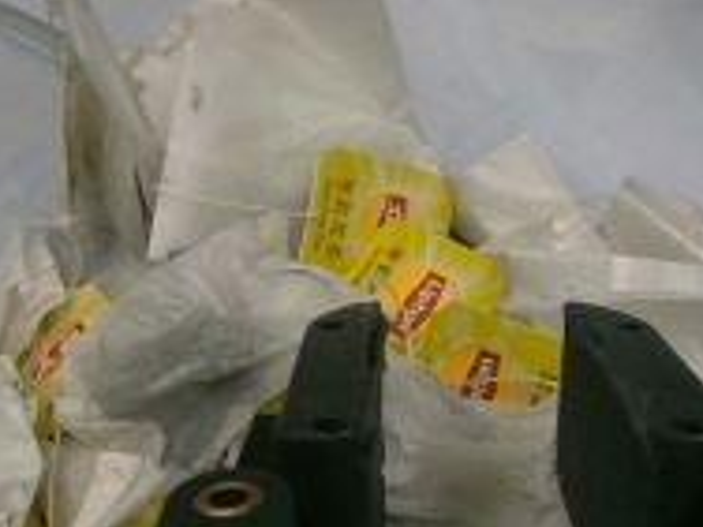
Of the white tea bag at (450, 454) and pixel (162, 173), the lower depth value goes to the white tea bag at (450, 454).
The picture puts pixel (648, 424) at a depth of seven centimetres.
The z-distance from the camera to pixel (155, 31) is seventeen centimetres.
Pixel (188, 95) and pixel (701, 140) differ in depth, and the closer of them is pixel (188, 95).
